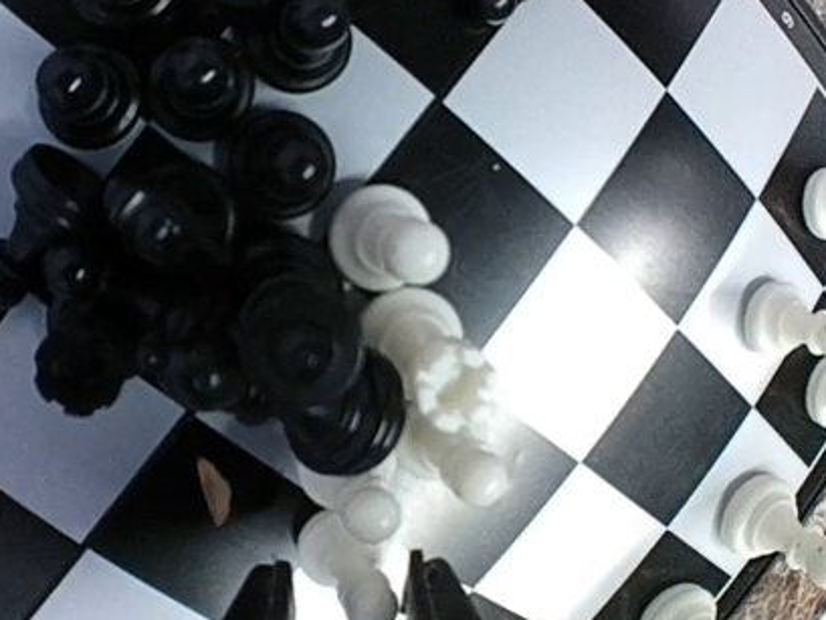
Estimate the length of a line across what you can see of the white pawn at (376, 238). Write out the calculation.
Physical span ≈ 1.6 cm
Endpoints: (329, 246), (437, 228)
Span in the image = √((437 − 329)² + (246 − 228)²) = 109 px
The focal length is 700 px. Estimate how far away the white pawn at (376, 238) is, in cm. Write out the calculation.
Distance from the camera = focal length × physical span / span in the image = 700 × 1.6 / 109 = 10.3 cm
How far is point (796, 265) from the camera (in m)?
0.126
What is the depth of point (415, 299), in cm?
10.3
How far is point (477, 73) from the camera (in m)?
0.109
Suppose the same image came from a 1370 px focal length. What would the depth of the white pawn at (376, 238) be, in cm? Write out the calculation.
Distance from the camera = focal length × physical span / span in the image = 1370 × 1.6 / 109 = 20.1 cm
